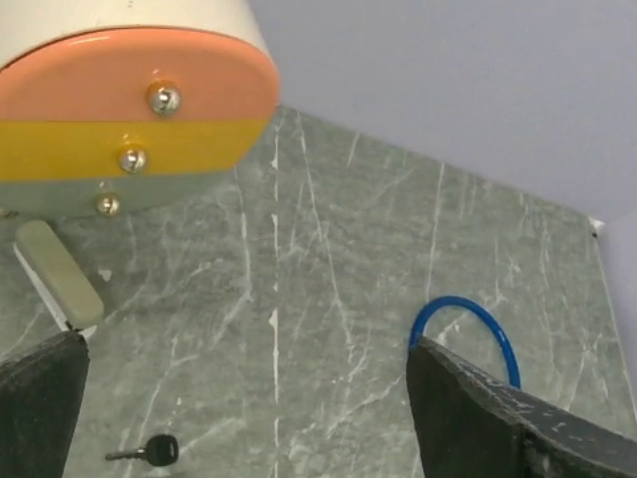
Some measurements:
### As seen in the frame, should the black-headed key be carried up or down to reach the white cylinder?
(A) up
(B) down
A

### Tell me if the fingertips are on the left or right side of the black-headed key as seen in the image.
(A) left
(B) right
B

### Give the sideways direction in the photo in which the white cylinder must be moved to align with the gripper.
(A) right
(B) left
A

